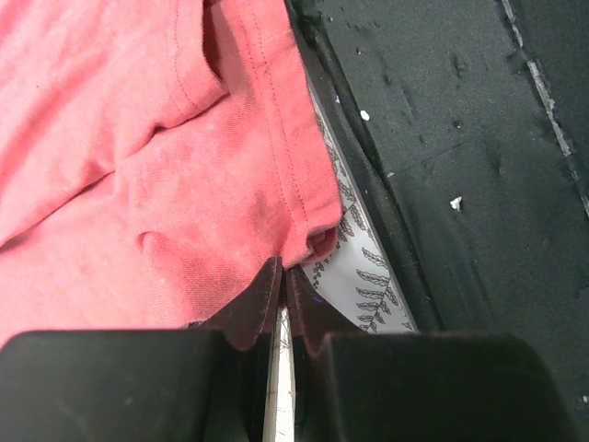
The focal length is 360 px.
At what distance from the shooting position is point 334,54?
14.9 centimetres

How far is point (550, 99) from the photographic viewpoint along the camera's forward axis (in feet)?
0.418

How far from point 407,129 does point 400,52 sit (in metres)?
0.030

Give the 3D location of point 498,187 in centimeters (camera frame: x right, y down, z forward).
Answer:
(8.0, -1.4, 13.6)

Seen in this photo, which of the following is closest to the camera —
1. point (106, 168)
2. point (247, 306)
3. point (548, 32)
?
point (247, 306)

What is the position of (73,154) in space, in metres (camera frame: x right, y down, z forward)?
(-0.100, -0.033, 0.167)

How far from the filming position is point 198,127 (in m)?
0.151

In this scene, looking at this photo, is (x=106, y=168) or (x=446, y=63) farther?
(x=106, y=168)

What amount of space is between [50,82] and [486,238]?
0.202 m

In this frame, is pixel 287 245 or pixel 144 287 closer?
pixel 287 245

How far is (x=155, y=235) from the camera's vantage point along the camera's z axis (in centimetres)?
16.0

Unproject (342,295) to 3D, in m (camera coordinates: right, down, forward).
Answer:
(0.024, 0.031, 0.158)

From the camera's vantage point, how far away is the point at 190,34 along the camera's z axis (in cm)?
14.2

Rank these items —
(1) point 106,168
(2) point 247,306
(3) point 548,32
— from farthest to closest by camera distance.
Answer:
(1) point 106,168, (3) point 548,32, (2) point 247,306

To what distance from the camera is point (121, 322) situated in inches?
7.27

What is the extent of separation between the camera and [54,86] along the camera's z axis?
0.165 m

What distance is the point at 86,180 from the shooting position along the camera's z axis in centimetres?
17.0

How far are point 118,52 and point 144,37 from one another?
1.5 centimetres

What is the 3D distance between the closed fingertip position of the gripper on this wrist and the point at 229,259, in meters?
0.024

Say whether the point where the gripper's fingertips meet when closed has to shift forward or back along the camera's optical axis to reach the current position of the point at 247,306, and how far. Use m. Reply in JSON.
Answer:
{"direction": "back", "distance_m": 0.055}

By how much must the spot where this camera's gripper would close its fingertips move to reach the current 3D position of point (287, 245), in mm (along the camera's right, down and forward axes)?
(2, -10, -4)

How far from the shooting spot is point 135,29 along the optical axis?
0.513 ft

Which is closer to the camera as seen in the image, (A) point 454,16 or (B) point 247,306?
(B) point 247,306

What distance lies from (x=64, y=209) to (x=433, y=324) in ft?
0.596

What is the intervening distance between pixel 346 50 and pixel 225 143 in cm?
6.3

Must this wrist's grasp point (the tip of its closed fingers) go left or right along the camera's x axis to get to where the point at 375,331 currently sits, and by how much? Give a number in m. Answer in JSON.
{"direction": "right", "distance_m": 0.039}

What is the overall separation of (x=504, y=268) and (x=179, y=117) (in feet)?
0.474
